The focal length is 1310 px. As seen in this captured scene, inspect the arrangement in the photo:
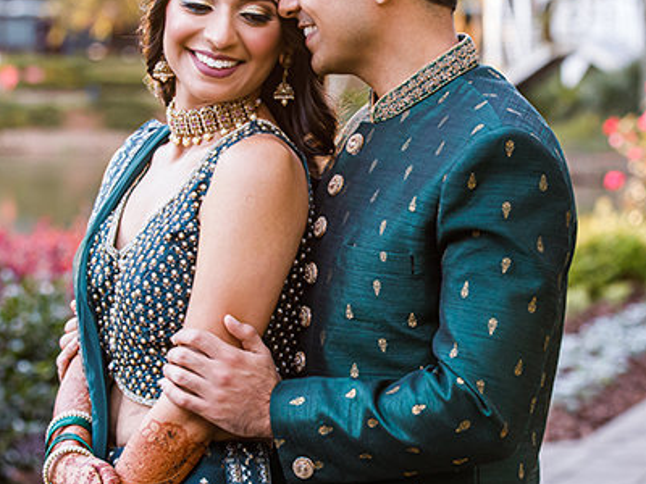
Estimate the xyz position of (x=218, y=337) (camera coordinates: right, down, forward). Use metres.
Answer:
(-0.14, 0.13, 1.80)

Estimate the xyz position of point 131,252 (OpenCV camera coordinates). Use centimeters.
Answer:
(-28, 1, 193)

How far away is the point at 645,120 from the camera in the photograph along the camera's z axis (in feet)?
34.1

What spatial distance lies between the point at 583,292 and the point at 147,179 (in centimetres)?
860

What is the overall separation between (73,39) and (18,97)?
673 inches

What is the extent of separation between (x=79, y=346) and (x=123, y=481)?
0.29 meters

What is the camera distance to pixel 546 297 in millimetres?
1699

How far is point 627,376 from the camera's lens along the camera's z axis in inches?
300

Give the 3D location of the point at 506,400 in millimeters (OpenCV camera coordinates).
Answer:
(238, 206, 1690)

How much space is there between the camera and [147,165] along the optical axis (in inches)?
82.4

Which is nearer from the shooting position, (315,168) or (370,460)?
(370,460)

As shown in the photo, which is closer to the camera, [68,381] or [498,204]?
[498,204]

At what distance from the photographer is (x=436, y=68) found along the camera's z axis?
6.11 ft

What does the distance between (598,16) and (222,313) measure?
103 feet

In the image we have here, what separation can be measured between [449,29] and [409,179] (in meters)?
0.26

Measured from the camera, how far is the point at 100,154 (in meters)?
33.5

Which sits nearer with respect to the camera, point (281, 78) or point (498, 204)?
point (498, 204)

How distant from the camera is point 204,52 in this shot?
1.94 meters

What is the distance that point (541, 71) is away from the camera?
34176mm

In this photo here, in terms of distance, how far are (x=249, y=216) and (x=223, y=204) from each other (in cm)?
4

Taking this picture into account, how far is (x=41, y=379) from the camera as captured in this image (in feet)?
18.0
